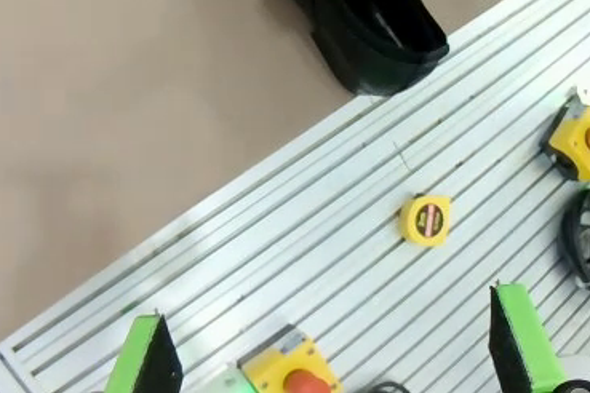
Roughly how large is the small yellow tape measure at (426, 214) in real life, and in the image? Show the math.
Actual size ~ 5.7 cm
Edges: (426, 197), (426, 246)
Size in the image = 246 - 197 = 49 px
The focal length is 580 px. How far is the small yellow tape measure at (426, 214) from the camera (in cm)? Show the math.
Distance = focal length * actual size / size in the image = 580 * 5.7 / 49 = 67.5 cm
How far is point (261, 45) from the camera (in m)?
0.462
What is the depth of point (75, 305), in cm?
52.3
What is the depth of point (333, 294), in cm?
63.3
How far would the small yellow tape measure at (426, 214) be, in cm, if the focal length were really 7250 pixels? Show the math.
Distance = focal length * actual size / size in the image = 7250 * 5.7 / 49 = 843.4 cm
